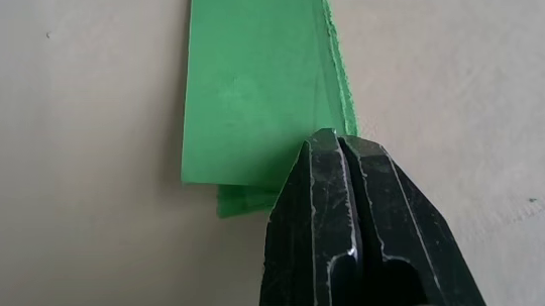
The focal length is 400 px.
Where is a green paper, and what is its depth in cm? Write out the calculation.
Location: (266, 79)
Opposite edges: (189, 34), (337, 43)
Apparent size = sqrt((337 - 189)^2 + (43 - 34)^2) = 148 px
True size: about 4.6 cm
Depth = focal length * true size / apparent size = 400 * 4.6 / 148 = 12.4 cm
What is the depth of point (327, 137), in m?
0.09
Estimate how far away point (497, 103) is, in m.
0.11
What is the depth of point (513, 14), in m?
0.12
